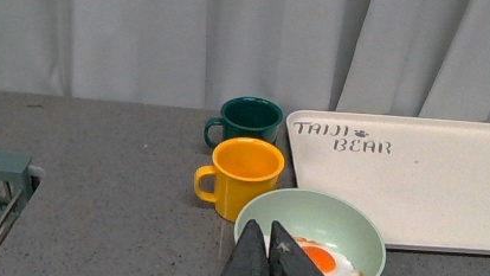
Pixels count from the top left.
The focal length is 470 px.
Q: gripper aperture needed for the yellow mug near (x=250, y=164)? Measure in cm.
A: Probably around 9.0 centimetres.
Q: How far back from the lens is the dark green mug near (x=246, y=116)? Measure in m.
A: Maybe 0.611 metres.
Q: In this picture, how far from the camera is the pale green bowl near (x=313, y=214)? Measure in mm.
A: Around 481 millimetres.
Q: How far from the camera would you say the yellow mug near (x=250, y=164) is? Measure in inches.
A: Roughly 21.0 inches.
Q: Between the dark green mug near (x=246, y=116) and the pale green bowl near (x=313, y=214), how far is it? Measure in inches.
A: Roughly 7.1 inches.
